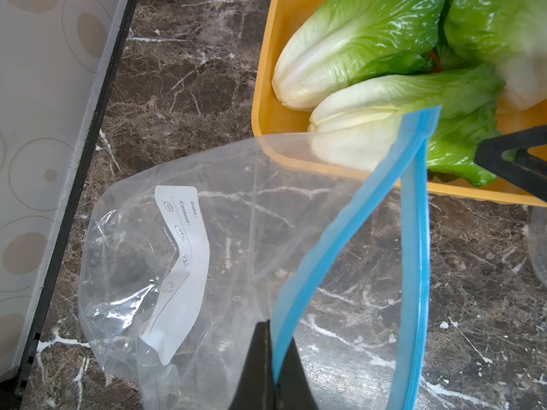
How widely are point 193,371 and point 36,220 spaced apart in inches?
12.19

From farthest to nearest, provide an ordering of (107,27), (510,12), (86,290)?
(107,27)
(86,290)
(510,12)

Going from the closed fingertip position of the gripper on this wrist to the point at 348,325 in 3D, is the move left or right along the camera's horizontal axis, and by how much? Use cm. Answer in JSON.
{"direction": "right", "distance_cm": 9.2}

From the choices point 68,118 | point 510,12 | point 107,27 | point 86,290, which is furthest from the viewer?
point 107,27

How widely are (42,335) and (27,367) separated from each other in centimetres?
5.5

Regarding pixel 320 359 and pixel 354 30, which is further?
pixel 320 359

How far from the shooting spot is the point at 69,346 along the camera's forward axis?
295 mm

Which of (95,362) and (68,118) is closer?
(95,362)

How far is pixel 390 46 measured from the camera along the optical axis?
0.765 ft

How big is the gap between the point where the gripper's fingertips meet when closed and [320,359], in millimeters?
227

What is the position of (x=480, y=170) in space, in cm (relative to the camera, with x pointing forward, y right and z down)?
(21.5, 19.2, -3.0)

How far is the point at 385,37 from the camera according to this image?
0.750 ft

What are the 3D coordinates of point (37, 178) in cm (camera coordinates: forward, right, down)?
(32.6, -34.1, -3.6)

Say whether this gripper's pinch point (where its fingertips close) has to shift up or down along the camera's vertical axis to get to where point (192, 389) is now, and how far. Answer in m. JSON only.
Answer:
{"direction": "down", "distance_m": 0.158}

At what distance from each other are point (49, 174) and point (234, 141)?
0.288 meters

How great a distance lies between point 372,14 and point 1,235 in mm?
505

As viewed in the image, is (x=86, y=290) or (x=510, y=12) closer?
(x=510, y=12)

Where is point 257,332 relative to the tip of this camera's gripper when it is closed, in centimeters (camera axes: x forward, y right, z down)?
(-1.0, -0.5, -0.6)

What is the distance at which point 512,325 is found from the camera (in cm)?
27.1

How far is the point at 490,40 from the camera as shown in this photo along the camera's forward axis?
22.0 centimetres

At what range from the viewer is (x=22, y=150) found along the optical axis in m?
0.302

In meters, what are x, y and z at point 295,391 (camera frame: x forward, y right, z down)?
(0.062, 0.006, 0.047)

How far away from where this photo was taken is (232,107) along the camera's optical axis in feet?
1.065

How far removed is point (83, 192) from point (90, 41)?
0.783ft

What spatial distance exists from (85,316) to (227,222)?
217 millimetres

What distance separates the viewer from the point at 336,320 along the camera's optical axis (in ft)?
0.924

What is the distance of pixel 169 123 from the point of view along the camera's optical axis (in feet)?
1.074
